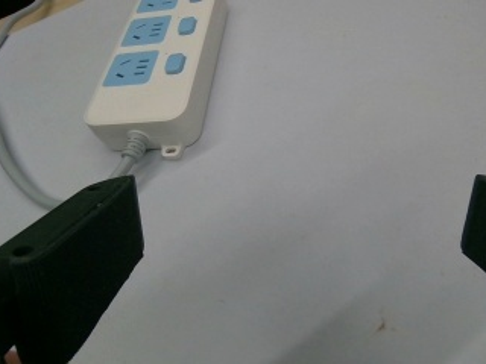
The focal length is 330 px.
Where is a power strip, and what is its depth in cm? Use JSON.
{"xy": [149, 102], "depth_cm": 20.6}
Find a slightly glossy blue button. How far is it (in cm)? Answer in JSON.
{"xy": [176, 61], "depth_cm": 22.0}
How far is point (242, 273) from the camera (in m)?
0.170
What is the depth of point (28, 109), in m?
0.266
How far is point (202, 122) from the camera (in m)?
0.224
